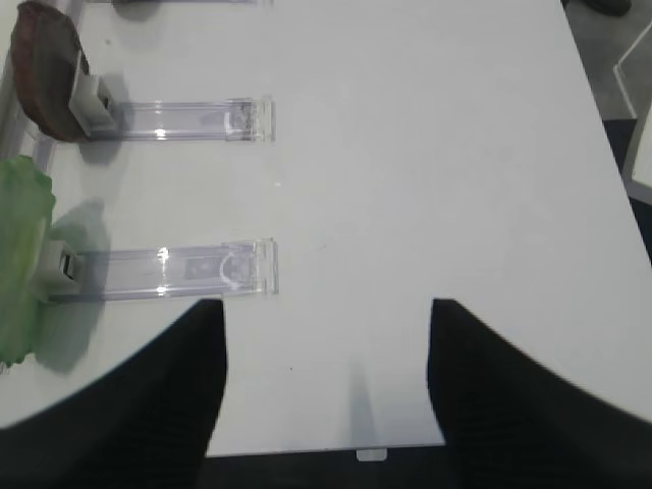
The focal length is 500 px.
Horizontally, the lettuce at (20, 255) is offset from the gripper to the left.
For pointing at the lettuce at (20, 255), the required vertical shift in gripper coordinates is down.
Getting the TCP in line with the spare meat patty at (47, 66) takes 176 millimeters to the left and 47 millimeters up.
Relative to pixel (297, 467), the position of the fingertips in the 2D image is higher.
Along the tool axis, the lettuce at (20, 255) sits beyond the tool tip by 152 millimeters.
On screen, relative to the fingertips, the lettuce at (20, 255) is higher.
